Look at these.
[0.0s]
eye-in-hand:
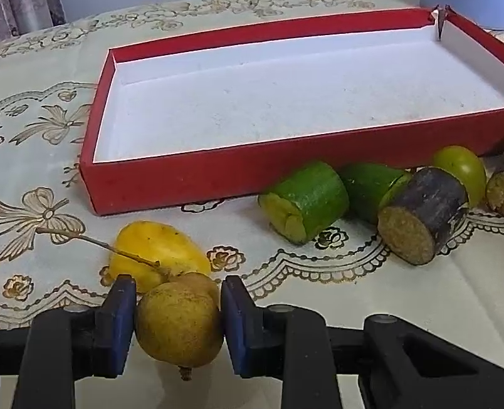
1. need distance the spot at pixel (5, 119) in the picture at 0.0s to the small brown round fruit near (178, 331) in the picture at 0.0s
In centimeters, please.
32.9
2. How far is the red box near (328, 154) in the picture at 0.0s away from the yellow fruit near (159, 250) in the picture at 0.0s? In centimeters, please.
10.3
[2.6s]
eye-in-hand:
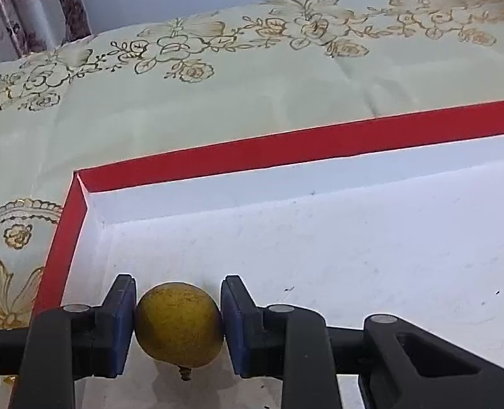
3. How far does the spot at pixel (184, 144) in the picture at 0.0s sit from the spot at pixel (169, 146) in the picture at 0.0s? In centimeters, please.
1.0
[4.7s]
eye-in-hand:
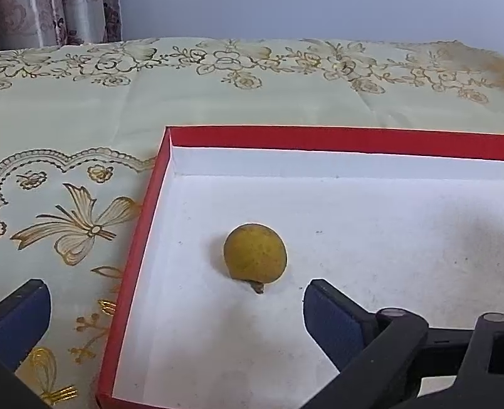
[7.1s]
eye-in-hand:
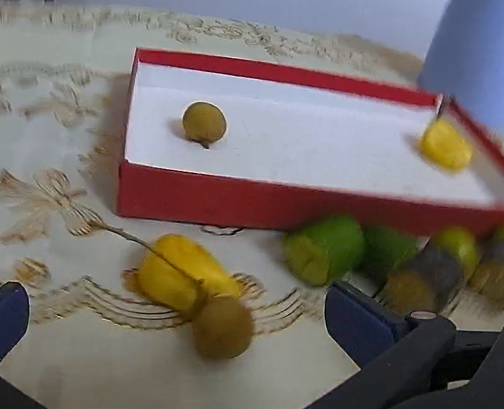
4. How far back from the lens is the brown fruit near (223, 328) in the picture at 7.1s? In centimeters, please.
18.8
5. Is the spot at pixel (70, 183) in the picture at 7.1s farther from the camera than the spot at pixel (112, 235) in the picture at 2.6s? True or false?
true
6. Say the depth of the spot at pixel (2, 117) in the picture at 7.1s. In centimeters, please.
30.4
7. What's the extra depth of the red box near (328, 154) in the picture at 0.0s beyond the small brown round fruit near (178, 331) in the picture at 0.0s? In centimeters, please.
11.3
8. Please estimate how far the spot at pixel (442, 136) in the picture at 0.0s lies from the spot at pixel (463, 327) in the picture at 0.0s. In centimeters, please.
11.4
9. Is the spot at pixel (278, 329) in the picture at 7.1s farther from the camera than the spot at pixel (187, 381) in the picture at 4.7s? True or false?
true
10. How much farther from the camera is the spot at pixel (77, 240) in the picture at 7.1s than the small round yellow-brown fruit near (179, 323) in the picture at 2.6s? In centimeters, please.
9.8
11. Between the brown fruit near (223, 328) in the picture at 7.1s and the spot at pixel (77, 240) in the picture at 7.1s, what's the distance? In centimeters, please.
9.5
